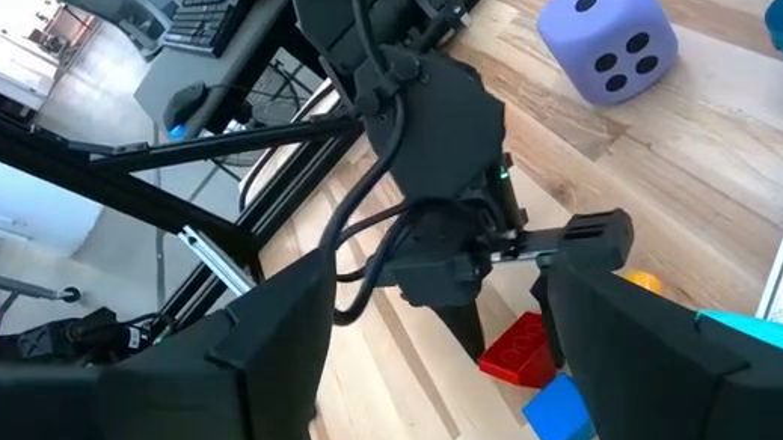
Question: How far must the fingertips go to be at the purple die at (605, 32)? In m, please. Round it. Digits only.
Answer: 0.31

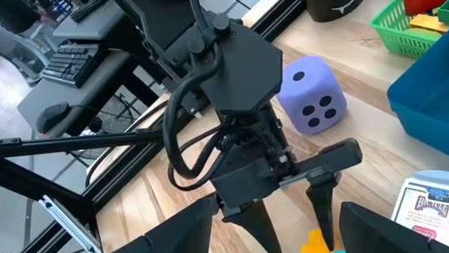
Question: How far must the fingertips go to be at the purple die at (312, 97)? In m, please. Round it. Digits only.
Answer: 0.30

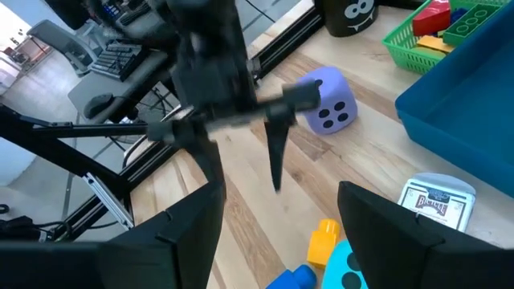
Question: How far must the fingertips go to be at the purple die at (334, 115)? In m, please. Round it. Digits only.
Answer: 0.32

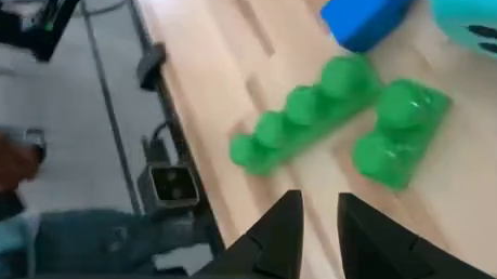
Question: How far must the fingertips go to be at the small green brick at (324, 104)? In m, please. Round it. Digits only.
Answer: 0.13

